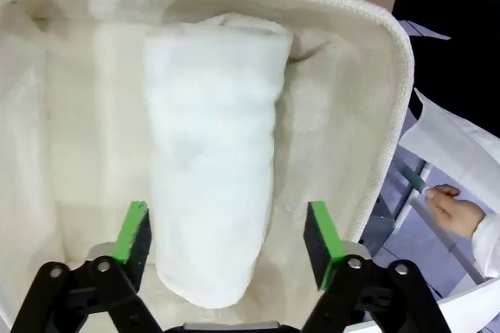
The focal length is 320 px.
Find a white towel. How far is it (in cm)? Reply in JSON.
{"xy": [215, 159], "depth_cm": 17.8}
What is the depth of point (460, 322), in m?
0.616
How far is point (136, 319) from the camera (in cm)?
7.2
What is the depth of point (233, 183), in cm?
18.5
